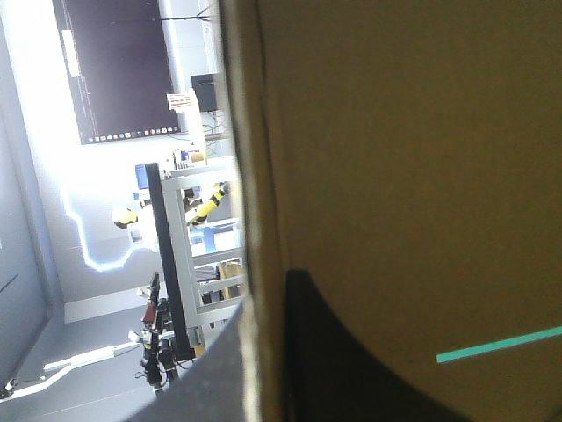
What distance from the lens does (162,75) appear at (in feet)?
16.357

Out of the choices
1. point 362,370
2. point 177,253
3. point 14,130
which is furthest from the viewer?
point 14,130

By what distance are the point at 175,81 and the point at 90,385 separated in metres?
3.263

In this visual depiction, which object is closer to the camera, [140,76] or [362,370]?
[362,370]

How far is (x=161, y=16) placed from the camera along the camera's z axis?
191.70 inches

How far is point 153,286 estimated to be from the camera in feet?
8.111

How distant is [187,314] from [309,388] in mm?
1777

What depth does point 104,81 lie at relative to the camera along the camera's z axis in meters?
4.858

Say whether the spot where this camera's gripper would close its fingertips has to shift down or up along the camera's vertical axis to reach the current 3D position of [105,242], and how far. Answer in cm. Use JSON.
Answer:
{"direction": "down", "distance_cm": 62.0}

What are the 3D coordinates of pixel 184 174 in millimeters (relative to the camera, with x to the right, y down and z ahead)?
(-375, -59, 1754)

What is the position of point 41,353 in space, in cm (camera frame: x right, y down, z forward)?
(-248.3, 173.6, 462.3)

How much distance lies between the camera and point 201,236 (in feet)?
14.846

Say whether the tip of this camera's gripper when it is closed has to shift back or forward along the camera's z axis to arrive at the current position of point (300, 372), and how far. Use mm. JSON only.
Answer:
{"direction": "back", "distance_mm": 45}

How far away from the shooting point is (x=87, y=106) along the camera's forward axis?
192.01 inches

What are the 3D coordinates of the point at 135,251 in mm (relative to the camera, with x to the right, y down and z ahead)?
(-1783, 789, 5480)

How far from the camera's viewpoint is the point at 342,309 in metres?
0.152

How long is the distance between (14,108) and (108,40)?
126.4 centimetres

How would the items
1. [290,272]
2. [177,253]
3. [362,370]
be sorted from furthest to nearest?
[177,253], [290,272], [362,370]

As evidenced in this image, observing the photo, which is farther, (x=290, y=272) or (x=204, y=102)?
(x=204, y=102)

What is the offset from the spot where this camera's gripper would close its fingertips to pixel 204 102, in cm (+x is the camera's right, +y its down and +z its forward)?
(-87.7, -106.7, 506.3)

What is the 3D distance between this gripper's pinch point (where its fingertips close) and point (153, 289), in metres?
2.480

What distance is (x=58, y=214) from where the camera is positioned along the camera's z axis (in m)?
5.162

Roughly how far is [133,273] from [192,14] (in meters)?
3.236

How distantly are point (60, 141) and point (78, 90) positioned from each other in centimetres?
63.9

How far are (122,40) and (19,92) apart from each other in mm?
1257

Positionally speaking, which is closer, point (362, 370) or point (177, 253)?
point (362, 370)

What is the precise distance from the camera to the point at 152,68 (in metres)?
4.945
